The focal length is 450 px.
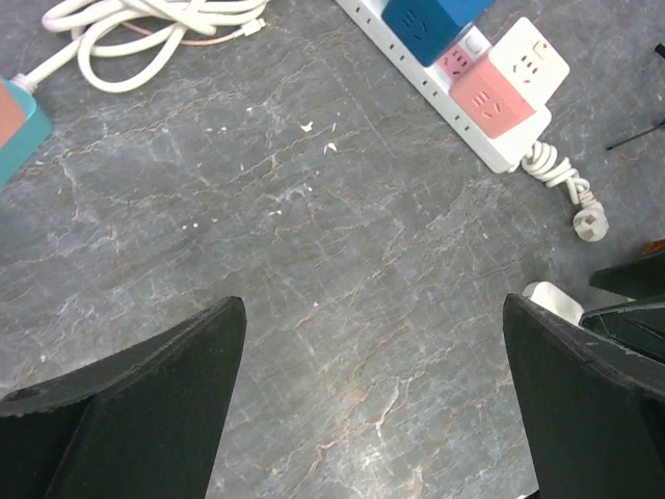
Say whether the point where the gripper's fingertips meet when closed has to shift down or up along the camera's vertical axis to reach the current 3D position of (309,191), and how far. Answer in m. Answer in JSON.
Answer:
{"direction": "up", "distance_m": 0.064}

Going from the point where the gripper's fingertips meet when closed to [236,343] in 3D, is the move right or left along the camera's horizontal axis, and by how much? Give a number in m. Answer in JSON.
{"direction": "left", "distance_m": 0.043}

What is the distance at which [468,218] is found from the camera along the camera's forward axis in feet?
1.30

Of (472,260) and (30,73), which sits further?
(472,260)

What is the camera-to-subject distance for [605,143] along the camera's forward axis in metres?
0.47

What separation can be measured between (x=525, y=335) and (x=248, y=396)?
24.0 cm

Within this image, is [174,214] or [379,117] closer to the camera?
[174,214]

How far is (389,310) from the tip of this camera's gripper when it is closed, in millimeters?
216

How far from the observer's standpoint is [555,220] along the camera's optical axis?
426 mm

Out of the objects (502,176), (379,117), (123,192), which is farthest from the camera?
(502,176)

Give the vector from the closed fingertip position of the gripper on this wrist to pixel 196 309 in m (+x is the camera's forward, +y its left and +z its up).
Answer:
(0.172, 0.106, -0.022)

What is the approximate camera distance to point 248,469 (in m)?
0.31

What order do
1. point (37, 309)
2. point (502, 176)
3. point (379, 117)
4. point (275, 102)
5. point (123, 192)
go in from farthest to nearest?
point (502, 176) > point (379, 117) > point (275, 102) > point (123, 192) > point (37, 309)

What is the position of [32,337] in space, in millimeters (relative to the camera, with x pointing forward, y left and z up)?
(292, 182, -54)

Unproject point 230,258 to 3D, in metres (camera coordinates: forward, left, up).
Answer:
(0.333, 0.073, -0.006)

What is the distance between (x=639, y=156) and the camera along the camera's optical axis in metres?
0.48

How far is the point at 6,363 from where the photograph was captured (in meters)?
0.29

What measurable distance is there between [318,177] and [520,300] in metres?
0.25

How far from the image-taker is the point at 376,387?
346mm

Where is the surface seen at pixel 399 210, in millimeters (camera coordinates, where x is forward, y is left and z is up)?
(379, -57, 33)

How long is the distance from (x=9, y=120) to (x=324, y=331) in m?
0.23

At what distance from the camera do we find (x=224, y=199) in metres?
0.34

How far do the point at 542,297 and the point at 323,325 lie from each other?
0.654 ft

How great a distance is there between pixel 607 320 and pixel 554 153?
0.16 meters

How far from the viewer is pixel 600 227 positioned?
40.8 centimetres

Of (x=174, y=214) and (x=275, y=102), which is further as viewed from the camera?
(x=275, y=102)

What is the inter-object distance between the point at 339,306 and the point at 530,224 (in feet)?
0.68
